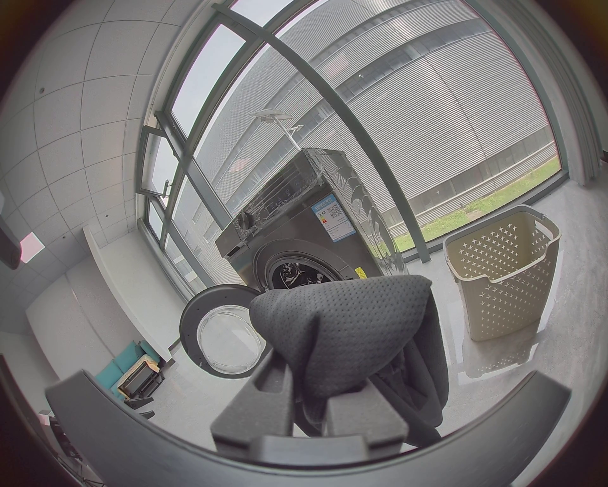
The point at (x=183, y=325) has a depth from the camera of 54 centimeters.
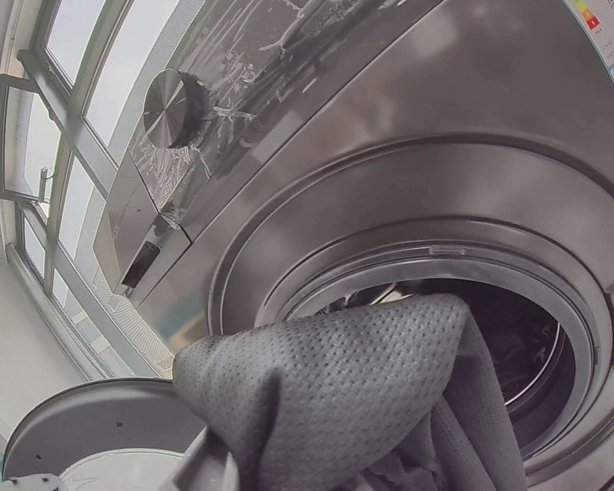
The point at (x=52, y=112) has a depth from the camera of 109 centimeters.
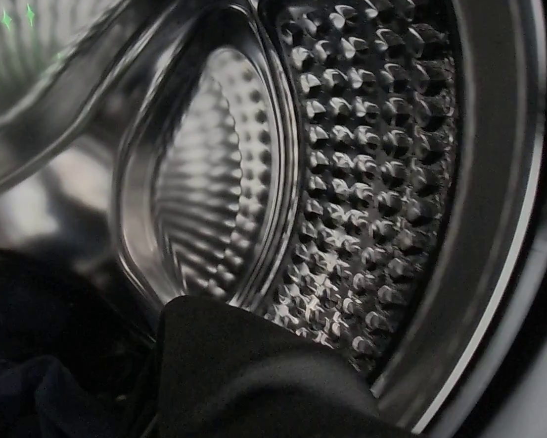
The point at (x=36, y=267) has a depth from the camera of 13 centimeters.
